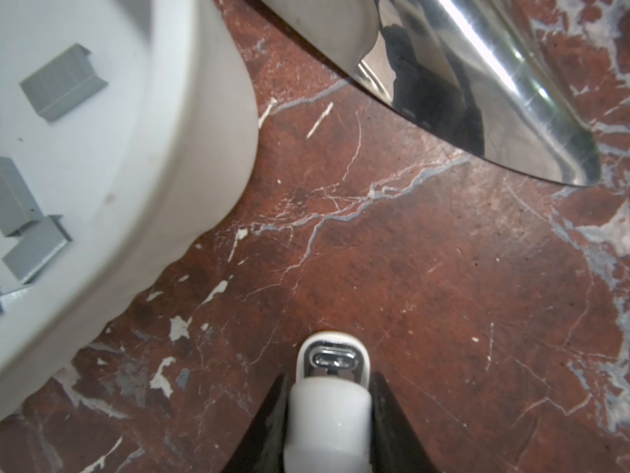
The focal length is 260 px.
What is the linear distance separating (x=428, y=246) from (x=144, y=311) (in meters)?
0.120

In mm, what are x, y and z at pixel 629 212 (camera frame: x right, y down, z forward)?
(117, -8, 91)

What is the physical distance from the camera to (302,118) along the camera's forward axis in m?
0.102

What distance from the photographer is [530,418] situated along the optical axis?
0.101m

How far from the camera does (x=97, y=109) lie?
10.9 centimetres

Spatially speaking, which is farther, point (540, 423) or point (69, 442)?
point (69, 442)

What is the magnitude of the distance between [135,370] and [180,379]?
2.1 centimetres

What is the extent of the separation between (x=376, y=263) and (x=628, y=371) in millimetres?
105

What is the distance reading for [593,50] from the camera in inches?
3.47

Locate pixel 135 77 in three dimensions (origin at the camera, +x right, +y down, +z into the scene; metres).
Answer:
(-0.068, -0.057, 0.106)

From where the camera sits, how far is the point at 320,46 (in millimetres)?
96

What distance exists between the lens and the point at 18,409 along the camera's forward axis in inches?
5.04

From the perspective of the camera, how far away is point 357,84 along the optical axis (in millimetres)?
99

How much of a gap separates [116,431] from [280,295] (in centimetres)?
9.5

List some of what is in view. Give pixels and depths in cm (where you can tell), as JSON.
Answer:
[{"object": "shiny metal scoop", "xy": [486, 82], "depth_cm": 8.8}, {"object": "tray", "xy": [199, 143]}, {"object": "white stapler", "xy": [331, 408], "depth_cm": 7.1}]

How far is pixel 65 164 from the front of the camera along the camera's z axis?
0.112m

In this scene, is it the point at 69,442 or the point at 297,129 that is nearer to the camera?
the point at 297,129
